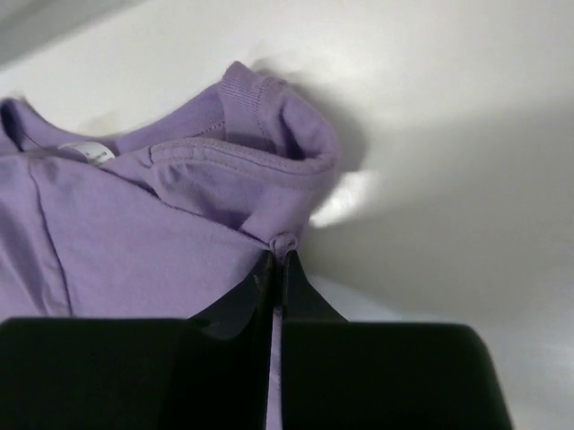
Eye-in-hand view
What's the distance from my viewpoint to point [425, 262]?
It's 5.1 inches away.
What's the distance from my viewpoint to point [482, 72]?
It's 4.3 inches away.
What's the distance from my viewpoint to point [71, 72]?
It's 7.1 inches away.
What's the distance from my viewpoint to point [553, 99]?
It's 4.1 inches away.
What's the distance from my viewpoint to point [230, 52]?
It's 5.6 inches away.
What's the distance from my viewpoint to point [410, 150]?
It's 4.9 inches away.
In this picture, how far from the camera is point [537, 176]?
Around 4.3 inches.
